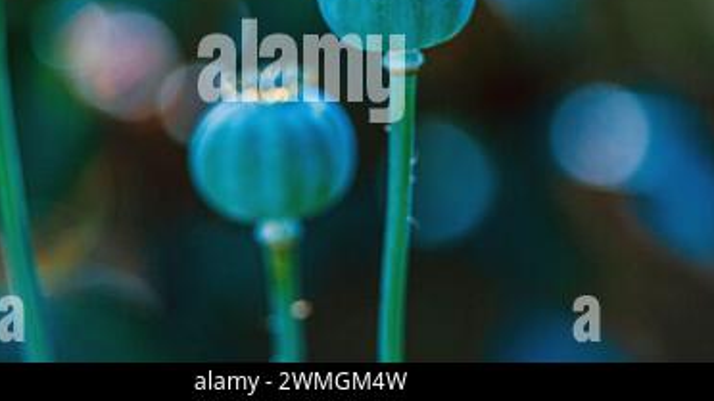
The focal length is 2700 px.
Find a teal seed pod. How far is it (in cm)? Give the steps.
Location: (273, 156)
Endpoints: (190, 167), (354, 144)
Span in the image = sqrt((354 - 190)**2 + (167 - 144)**2) = 166 px
Actual span ~ 3.9 cm
Distance from the camera = focal length * actual span / span in the image = 2700 * 3.9 / 166 = 63.4 cm
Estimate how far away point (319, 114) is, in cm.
64.2
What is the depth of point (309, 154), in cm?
63.6
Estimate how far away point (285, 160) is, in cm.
63.4
